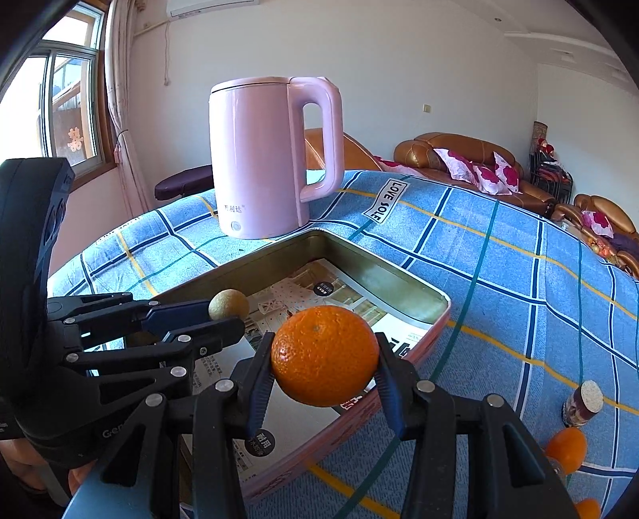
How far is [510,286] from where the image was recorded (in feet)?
0.699

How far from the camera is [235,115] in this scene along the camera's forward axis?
0.767 feet

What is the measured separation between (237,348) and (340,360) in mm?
118

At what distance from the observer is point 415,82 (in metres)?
1.803

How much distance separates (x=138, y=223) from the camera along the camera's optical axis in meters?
0.308

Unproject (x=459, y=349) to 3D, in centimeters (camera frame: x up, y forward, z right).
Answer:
(-6.0, 16.9, 11.0)

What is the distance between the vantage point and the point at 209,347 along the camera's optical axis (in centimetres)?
11.9

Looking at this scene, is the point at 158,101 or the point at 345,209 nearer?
the point at 345,209

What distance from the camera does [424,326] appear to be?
177 mm

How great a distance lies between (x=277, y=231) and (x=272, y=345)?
24.3 centimetres

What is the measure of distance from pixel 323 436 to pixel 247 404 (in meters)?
0.044

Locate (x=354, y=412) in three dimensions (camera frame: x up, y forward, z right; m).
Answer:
(-0.063, 0.100, 0.015)

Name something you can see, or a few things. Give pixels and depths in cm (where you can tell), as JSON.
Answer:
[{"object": "small fruit", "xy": [229, 304], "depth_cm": 15.1}, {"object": "corked bottle", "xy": [583, 403]}, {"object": "orange", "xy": [324, 355], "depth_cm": 8.6}, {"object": "pink kettle", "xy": [259, 159], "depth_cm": 26.8}]

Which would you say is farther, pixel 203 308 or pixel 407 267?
pixel 407 267

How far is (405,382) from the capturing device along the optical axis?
7.5 cm

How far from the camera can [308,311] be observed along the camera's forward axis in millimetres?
104

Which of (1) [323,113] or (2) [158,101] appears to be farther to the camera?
(2) [158,101]

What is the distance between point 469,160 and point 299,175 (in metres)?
2.627
